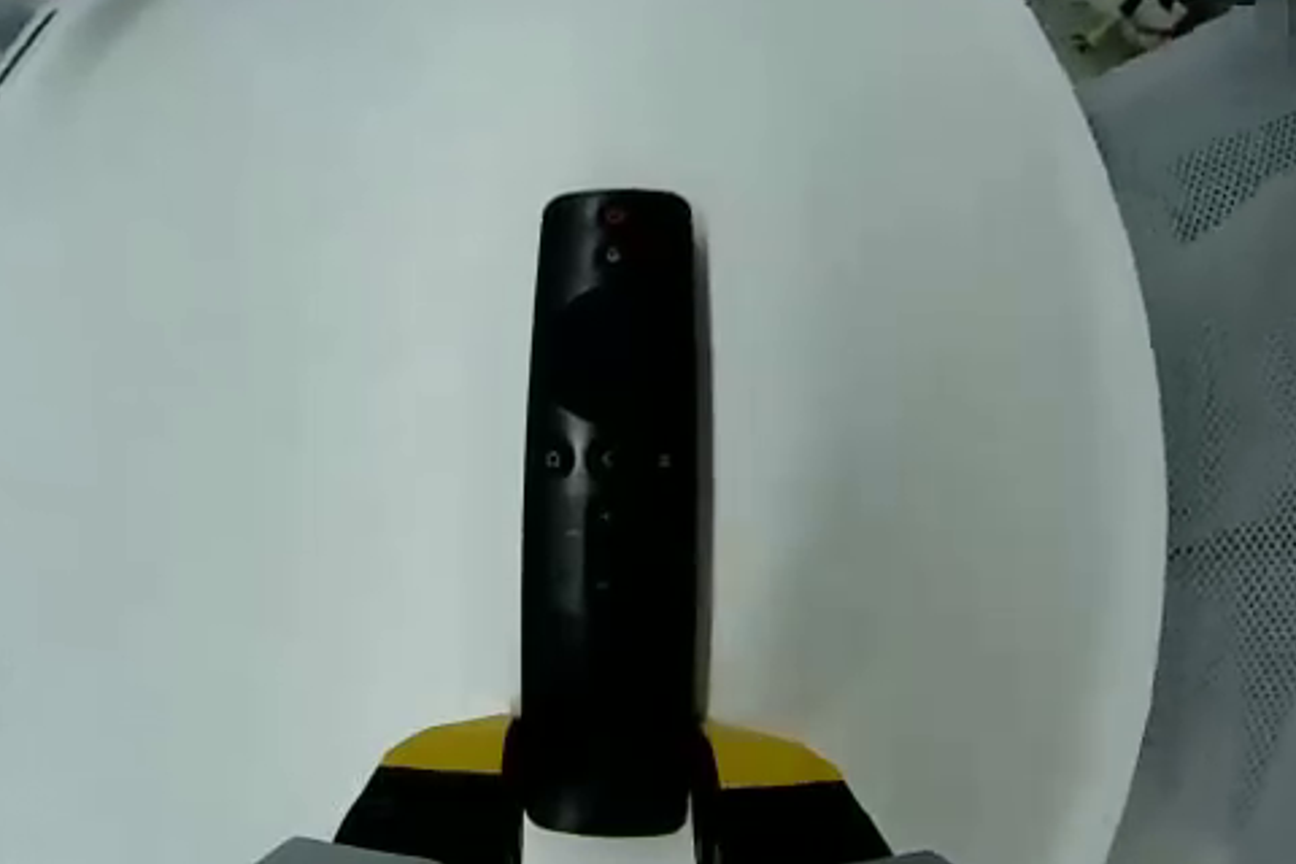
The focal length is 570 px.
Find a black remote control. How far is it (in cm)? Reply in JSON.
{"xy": [603, 743], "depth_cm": 10.0}
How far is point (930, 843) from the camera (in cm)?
11.0
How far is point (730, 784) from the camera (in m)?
0.08
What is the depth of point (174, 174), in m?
0.16
